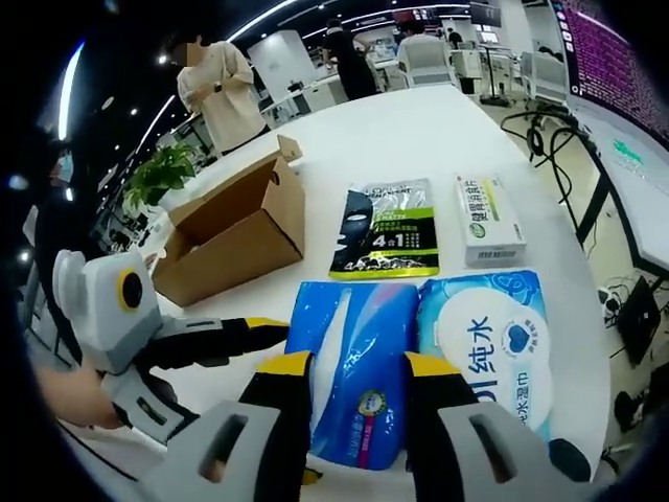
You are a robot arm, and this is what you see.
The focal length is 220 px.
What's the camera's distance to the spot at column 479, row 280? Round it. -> About 13 cm from the camera.
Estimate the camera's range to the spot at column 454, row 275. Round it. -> The spot at column 454, row 275 sits about 20 cm away.
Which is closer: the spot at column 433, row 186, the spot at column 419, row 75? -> The spot at column 433, row 186 is closer to the camera.
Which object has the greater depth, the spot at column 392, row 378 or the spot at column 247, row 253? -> The spot at column 247, row 253, by depth.
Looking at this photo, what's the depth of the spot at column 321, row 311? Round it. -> Its depth is about 16 cm.
